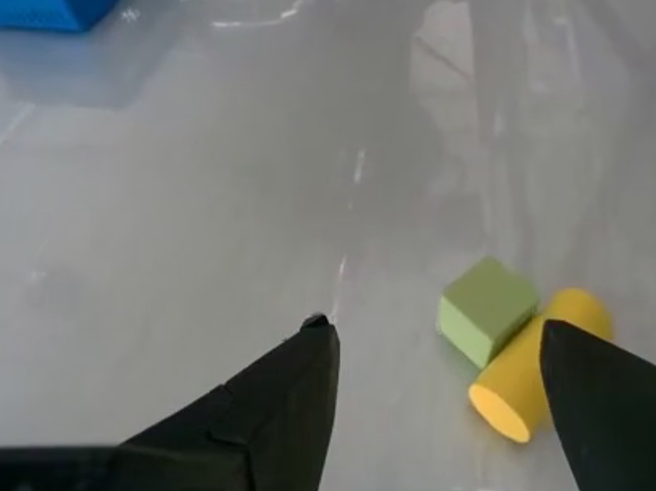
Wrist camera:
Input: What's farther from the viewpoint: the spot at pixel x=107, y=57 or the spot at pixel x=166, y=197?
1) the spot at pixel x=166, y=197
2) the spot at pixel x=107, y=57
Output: 2
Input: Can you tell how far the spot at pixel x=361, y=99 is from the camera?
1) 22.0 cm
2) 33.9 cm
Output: 2
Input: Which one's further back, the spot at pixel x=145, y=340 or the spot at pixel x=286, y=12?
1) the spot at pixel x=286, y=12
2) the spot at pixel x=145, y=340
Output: 1
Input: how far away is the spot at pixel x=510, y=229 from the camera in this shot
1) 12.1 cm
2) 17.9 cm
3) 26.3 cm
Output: 3
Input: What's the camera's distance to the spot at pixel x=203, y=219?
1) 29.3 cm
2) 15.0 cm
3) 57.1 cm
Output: 1
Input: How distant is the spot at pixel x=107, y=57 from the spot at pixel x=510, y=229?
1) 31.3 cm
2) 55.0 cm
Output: 1
